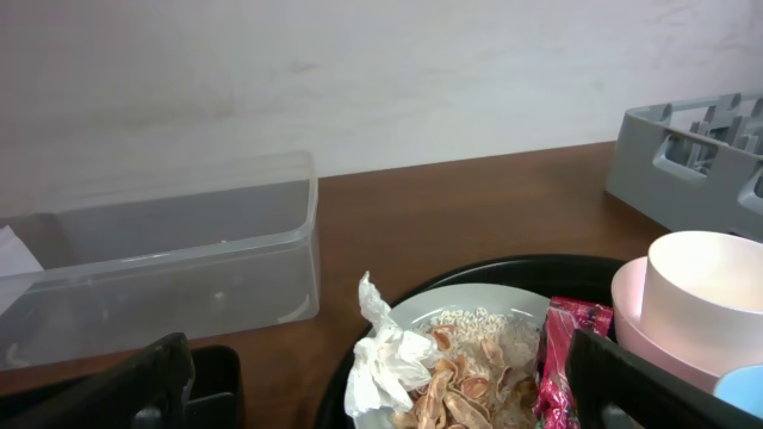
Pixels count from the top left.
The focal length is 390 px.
Operator: Which direction must the round tray seen at (574, 275) be moved, horizontally, to be centred in the photograph?
Robot: Left.
Operator: The plate seen at (504, 299) is fixed in place; which horizontal direction should the small light-blue cup seen at (737, 389) be shifted to reach it?
Robot: Left.
Operator: Which way does the round tray seen at (574, 275) have to go in the picture to reach the small light-blue cup seen at (737, 389)? Up or down?
Robot: Down.
Operator: Is the small light-blue cup seen at (737, 389) closer to the camera or farther from it than the round tray seen at (574, 275)?
Robot: Closer.
Operator: Would carrying the plate seen at (504, 299) to the small light-blue cup seen at (737, 389) move it farther from the camera or closer to the camera?
Robot: Closer.
